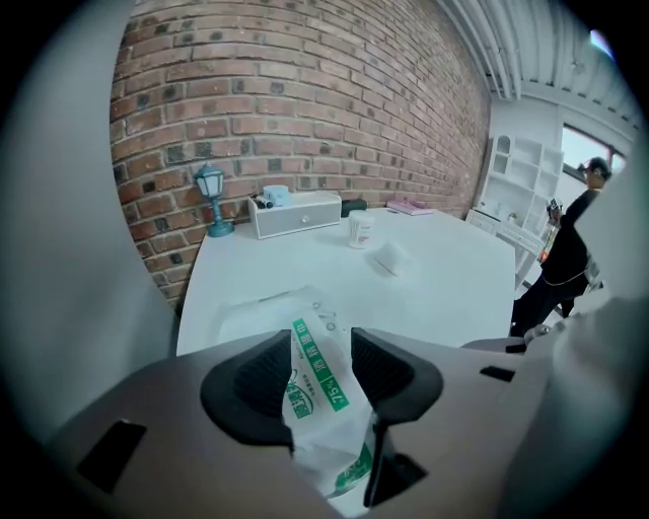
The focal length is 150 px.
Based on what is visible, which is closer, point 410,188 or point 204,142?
point 204,142

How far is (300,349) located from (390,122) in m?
0.83

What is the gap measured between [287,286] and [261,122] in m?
0.44

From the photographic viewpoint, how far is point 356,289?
233mm

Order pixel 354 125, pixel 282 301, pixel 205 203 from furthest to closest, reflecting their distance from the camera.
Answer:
pixel 354 125 > pixel 205 203 > pixel 282 301

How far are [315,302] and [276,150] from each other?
1.465 feet

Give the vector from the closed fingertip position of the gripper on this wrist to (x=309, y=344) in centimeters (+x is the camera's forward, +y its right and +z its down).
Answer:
(0.4, -1.8, 1.8)

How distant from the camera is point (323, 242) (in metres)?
0.35

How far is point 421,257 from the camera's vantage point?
1.061 feet

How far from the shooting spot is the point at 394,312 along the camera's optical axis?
0.20 m

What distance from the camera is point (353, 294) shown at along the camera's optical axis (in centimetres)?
22.4

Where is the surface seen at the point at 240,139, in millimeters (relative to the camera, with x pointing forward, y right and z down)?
(325, -219, -316)

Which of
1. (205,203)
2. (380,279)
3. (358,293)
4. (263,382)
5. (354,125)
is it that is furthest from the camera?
(354,125)

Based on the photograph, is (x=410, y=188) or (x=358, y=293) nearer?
(x=358, y=293)

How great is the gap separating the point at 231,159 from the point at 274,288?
1.233ft

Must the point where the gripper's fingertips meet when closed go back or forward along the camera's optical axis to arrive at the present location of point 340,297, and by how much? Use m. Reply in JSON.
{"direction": "forward", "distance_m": 0.108}

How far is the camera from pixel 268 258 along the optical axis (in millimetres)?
290

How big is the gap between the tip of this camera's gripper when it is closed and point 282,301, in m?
0.06

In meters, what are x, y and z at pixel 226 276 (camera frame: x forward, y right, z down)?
(0.239, -0.165, 0.034)

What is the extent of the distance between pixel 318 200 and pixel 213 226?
11.79 inches

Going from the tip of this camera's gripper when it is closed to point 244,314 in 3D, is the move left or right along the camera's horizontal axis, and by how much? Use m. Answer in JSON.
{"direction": "left", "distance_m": 0.083}

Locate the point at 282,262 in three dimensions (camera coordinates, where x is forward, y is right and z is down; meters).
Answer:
(0.284, -0.075, 0.010)

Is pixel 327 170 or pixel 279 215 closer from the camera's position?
pixel 279 215

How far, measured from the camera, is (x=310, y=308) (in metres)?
0.15

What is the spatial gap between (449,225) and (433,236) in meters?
0.27

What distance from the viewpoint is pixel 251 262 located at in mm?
278

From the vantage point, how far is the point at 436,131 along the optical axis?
2.155 feet
